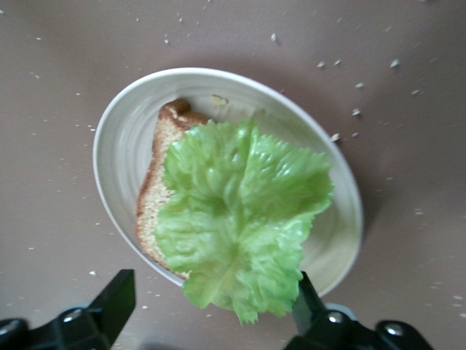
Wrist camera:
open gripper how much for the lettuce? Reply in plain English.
The estimated width of the lettuce is 2.5in.

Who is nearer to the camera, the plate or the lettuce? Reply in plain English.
Of the plate and the lettuce, the shallower in depth is the lettuce.

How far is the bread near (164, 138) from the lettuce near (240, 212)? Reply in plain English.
distance from the bread to the lettuce is roughly 3.4in

